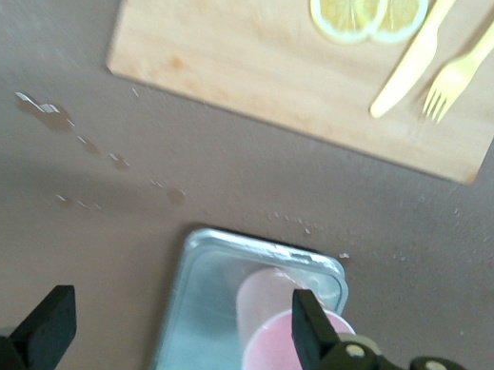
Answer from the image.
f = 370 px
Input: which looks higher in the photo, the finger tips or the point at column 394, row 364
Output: In the photo, the finger tips appear higher than the point at column 394, row 364.
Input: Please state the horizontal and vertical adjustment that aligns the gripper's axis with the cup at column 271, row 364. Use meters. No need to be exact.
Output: In the gripper frame, pointing the fingers straight at the cup at column 271, row 364 calls for a shift of 0.05 meters to the right and 0.06 meters down.
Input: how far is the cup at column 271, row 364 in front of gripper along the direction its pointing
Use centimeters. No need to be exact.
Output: For the fingertips to be even with the cup at column 271, row 364, the arm must advance 4 centimeters.
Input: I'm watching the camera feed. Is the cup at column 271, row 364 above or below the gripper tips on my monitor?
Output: The cup at column 271, row 364 appears below the gripper tips in the frame.
